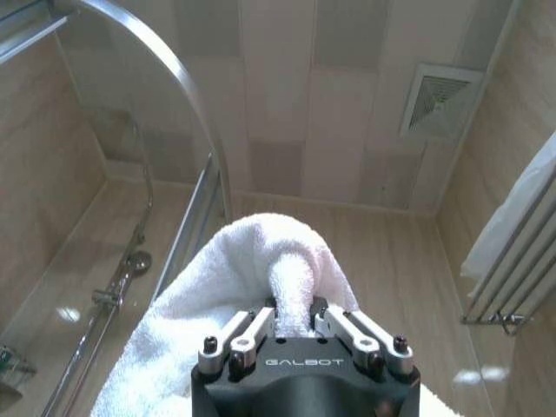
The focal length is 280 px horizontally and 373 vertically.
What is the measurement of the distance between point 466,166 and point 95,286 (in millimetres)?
1814

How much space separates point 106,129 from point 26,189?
1.355 ft

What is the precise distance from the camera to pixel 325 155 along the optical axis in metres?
1.523

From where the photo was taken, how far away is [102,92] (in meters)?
1.450

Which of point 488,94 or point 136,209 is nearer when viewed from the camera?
point 488,94

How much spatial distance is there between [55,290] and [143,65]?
88.5cm

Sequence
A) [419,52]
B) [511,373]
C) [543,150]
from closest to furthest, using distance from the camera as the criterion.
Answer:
1. [543,150]
2. [511,373]
3. [419,52]

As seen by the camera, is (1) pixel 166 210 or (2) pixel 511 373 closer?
(2) pixel 511 373

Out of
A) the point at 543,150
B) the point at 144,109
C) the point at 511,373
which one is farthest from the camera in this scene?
the point at 144,109

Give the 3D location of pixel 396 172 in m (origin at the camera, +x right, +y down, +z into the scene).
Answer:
(0.626, -0.168, 1.534)

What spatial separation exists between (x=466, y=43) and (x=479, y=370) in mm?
1019

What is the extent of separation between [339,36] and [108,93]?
116.7 centimetres

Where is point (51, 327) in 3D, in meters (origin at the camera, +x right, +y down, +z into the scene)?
(-0.974, 0.361, 1.196)

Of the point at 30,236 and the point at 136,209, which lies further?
the point at 136,209

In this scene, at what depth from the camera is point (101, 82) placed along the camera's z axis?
1425 mm

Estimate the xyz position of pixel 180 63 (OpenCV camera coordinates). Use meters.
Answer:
(-0.351, -0.392, 0.984)

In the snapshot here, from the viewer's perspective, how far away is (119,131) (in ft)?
4.031

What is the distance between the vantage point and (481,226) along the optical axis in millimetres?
1223

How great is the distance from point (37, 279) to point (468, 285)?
1.970 meters

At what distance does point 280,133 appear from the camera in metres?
1.485

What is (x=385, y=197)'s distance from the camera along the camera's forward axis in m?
1.620

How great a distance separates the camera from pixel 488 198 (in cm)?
120.1

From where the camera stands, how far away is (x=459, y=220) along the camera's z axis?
139.8 cm
